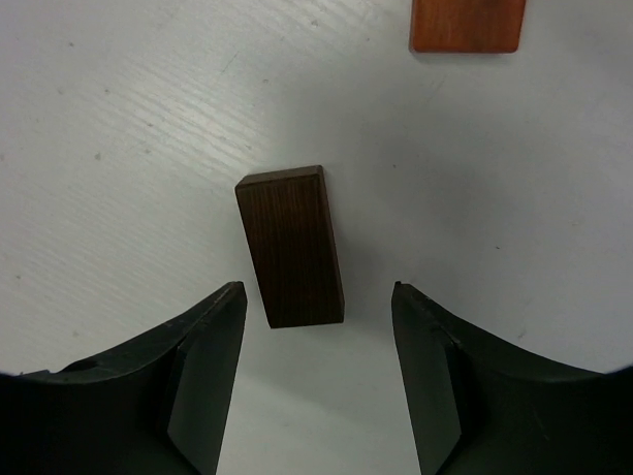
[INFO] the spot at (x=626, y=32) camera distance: 121 mm
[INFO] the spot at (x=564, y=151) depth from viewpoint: 136 mm
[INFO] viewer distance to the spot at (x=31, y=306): 182 mm
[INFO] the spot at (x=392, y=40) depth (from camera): 127 mm
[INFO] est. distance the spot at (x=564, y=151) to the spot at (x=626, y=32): 37 mm
